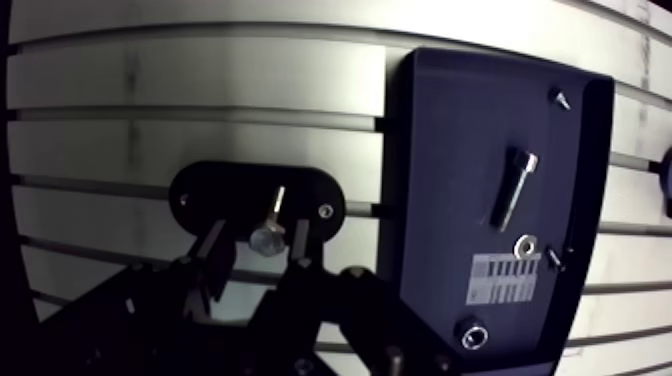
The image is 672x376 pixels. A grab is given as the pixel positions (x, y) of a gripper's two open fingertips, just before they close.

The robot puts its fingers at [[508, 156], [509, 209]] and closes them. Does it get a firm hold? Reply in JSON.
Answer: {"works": false, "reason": "too_narrow"}

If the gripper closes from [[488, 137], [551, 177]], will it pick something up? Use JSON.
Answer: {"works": true}

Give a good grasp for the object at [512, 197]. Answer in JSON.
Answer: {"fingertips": [[490, 180], [528, 198]]}

